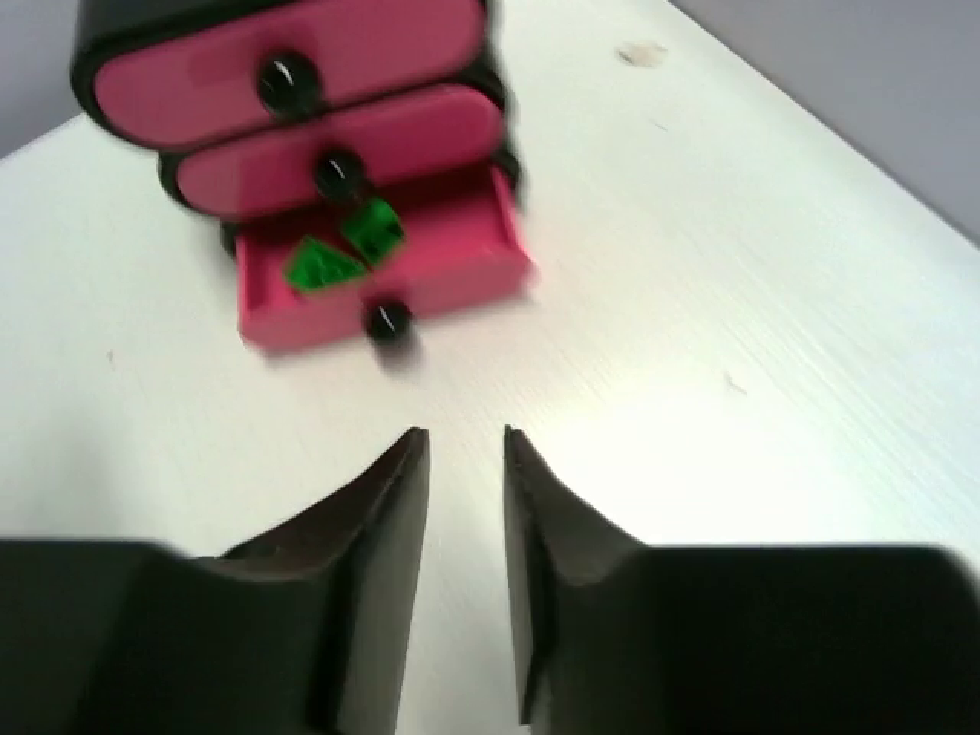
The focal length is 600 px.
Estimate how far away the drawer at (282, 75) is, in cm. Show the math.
Real size ≈ 16.9 cm
Opposite edges: (72, 75), (455, 75)
Size in pixels = 455 − 72 = 383 px
Depth = focal length × real size ÷ size in pixels = 600 × 16.9 ÷ 383 = 26.5 cm
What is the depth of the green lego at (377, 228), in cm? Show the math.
Real size ≈ 3.3 cm
Opposite edges: (355, 248), (396, 213)
Size in pixels = √((396 − 355)² + (248 − 213)²) = 54 px
Depth = focal length × real size ÷ size in pixels = 600 × 3.3 ÷ 54 = 36.7 cm
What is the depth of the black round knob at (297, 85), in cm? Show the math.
Real size ≈ 2.7 cm
Opposite edges: (258, 85), (320, 85)
Size in pixels = 320 − 258 = 62 px
Depth = focal length × real size ÷ size in pixels = 600 × 2.7 ÷ 62 = 26.1 cm
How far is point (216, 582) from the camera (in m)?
0.042
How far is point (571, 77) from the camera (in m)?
0.439
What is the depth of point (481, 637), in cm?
30.9
